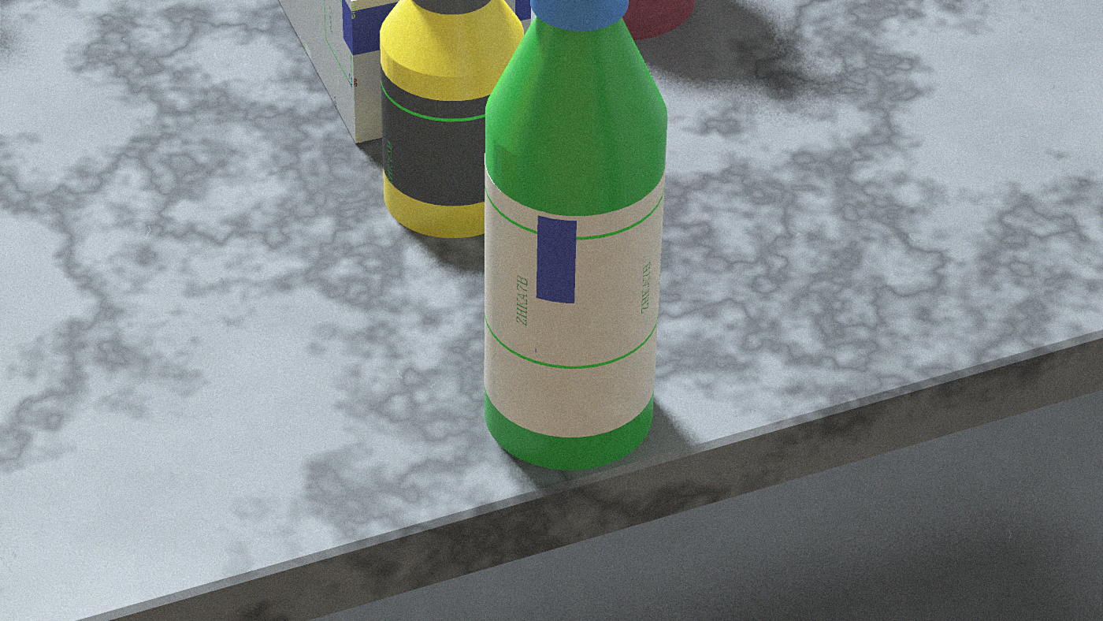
Input: Looking at this photo, would you say pixel (572, 436) is nearer to the camera than pixel (741, 46)? Write 1 for yes and 0 for no.
Output: 1
Input: Give me the depth of pixel (491, 367). Answer in a sentence.
Output: It's 103.3 cm away.
Input: closer one? pixel (298, 18) / pixel (625, 264)
Tell me briefly.
Output: Should be pixel (625, 264).
Input: What depth would a depth sensor at the camera report for pixel (41, 379)? Tell me briefly.
Output: Depth: 107.0 cm.
Input: What's the distance to pixel (38, 372) from the camera position? Tell me briefly.
Output: 107.3 cm or so.
